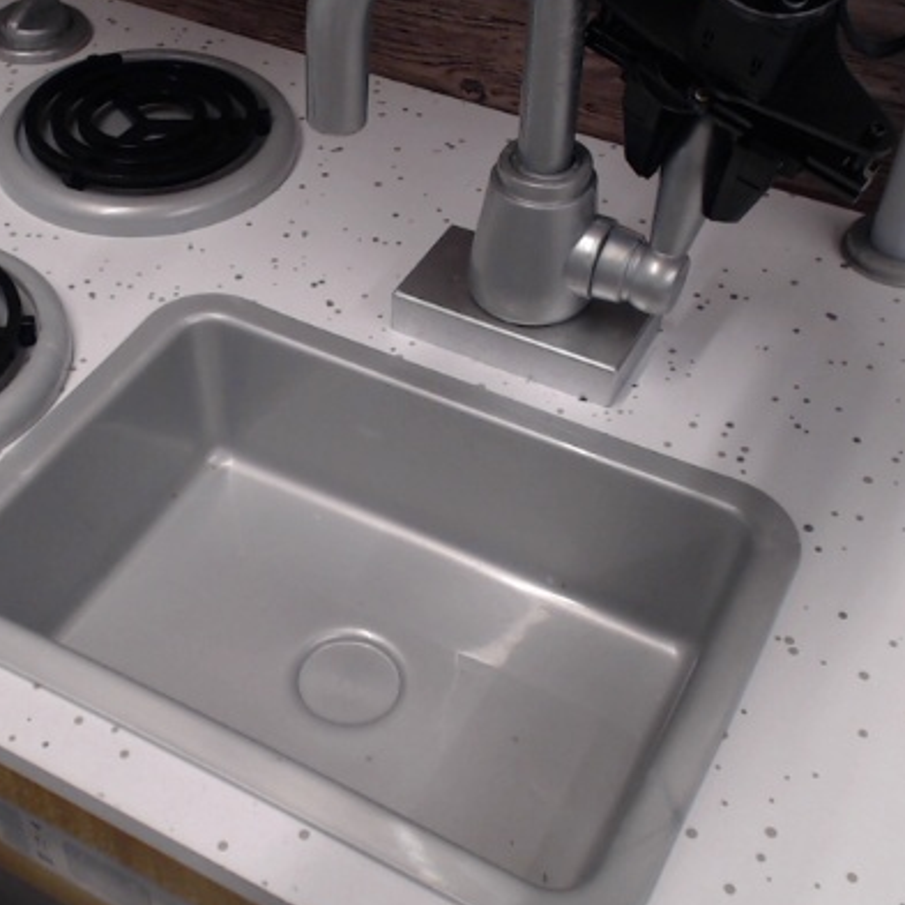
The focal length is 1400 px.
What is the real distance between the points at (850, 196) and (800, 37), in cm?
5.7
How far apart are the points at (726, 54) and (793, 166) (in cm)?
4.8
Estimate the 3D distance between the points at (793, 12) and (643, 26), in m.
0.061
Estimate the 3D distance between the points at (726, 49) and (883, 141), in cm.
5.3
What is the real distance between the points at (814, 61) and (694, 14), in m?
0.038
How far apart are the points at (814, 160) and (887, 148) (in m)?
0.025
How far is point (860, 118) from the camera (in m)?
0.412
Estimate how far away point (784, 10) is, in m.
0.374
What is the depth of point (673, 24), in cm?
42.7
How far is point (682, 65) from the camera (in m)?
0.443
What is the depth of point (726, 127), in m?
0.443
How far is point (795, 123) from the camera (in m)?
0.415
